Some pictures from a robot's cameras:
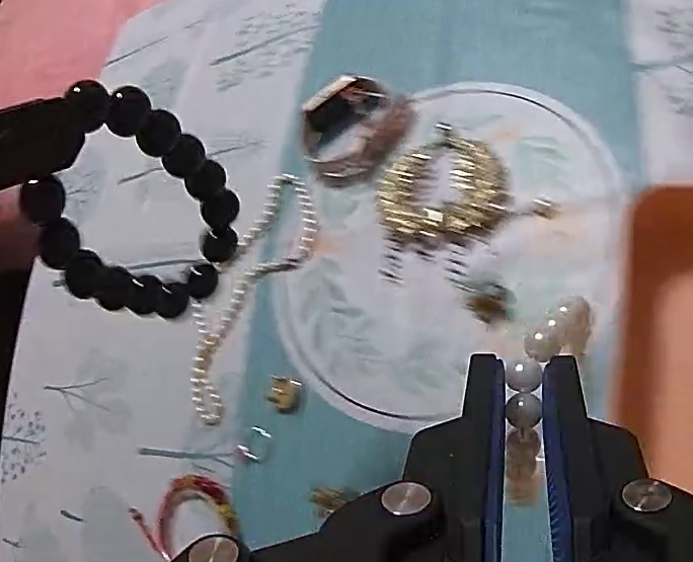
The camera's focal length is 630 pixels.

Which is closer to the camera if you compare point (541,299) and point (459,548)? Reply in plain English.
Of the two, point (541,299) and point (459,548), the one nearest the camera is point (459,548).

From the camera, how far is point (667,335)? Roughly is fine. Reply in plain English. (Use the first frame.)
Point (667,335) has a depth from the camera of 0.25 meters.

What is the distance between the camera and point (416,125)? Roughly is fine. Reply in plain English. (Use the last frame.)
Along the camera's viewing axis, point (416,125) is 0.37 meters out.

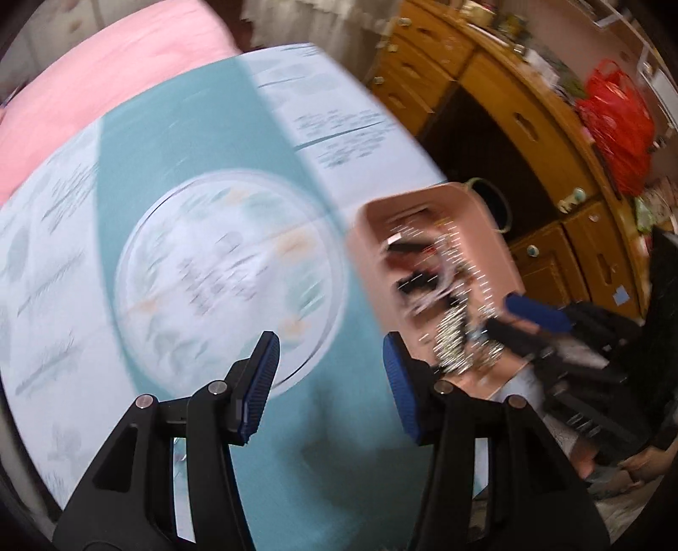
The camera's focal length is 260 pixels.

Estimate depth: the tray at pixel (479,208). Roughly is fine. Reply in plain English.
Measured from the camera, the tray at pixel (479,208) is 0.21 meters away.

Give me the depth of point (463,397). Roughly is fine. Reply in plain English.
Point (463,397) sits 0.07 meters from the camera.

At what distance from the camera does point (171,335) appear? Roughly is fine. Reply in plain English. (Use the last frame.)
Point (171,335) has a depth from the camera of 0.18 meters.

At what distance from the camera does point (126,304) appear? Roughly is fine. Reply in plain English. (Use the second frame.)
Looking through the camera, point (126,304) is about 0.17 meters away.

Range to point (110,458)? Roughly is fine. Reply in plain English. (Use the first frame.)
From where the picture was taken, point (110,458) is about 0.40 meters away.

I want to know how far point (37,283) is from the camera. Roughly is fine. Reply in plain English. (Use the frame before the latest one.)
Looking through the camera, point (37,283) is about 0.53 meters away.

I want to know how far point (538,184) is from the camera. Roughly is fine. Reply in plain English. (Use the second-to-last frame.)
Point (538,184) is at a depth of 0.31 meters.

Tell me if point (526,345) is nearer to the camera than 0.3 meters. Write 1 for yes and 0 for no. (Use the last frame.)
1

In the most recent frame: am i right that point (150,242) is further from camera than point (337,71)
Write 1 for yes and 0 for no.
0

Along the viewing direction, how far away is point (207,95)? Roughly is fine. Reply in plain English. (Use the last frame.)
Along the camera's viewing axis, point (207,95) is 0.25 meters out.

